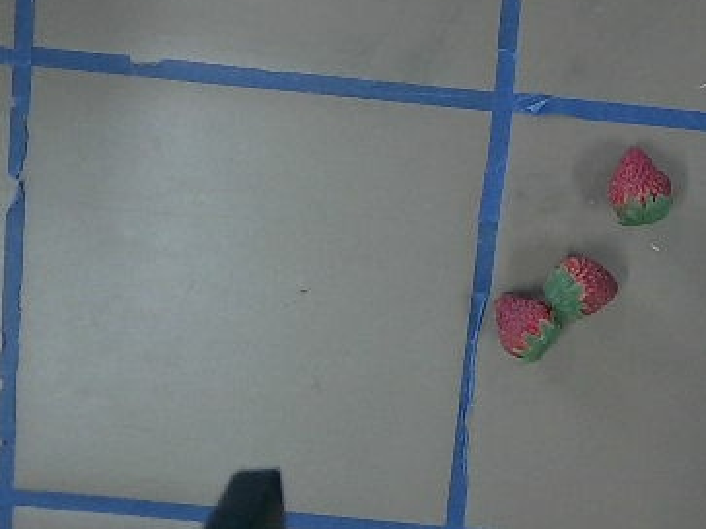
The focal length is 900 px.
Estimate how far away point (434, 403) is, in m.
0.484
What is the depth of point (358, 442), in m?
0.486
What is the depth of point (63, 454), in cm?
48.4
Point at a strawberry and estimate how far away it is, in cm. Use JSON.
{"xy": [640, 187], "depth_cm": 44.2}
